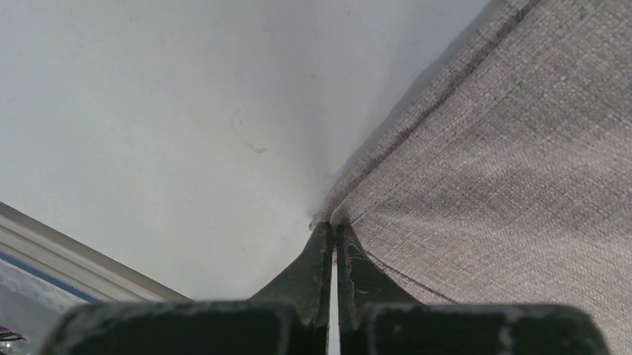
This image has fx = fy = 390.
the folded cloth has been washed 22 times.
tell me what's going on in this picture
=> a black gripper has its fingertips at the corner of a folded greyish cloth lying on a white surface.
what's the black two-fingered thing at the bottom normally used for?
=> it's used for gripping and picking things up.
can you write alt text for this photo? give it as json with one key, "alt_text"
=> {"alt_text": "black gripper fingers at the corner of a folded grey-brown cloth on a white surface"}
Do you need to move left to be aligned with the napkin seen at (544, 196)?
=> no
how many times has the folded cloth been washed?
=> it's been washed 22 times.
